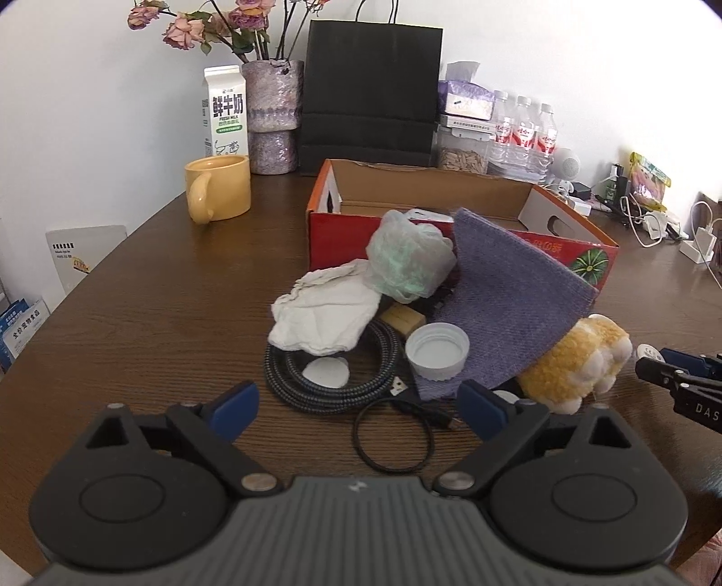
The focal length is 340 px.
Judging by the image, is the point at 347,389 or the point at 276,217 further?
the point at 276,217

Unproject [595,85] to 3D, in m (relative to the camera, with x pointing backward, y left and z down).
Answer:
(-0.566, -0.609, -0.554)

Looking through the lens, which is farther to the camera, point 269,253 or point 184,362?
point 269,253

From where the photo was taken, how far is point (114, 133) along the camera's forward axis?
0.64 metres

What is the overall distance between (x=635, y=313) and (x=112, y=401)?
528 millimetres

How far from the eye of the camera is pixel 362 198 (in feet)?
1.59

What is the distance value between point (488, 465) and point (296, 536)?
0.04 meters

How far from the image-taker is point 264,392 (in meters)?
0.21

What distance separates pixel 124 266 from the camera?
1.068ft

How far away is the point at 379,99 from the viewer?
1.812 feet

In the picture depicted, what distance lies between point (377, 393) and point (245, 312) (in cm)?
13.9

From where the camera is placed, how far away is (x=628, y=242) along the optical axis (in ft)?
1.71

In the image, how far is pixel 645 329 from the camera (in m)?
0.28

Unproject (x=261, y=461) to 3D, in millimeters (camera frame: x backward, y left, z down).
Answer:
(-166, 54, 89)

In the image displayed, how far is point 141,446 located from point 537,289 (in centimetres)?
19.5

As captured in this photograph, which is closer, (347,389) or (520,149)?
(347,389)

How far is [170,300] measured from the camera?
0.28 m
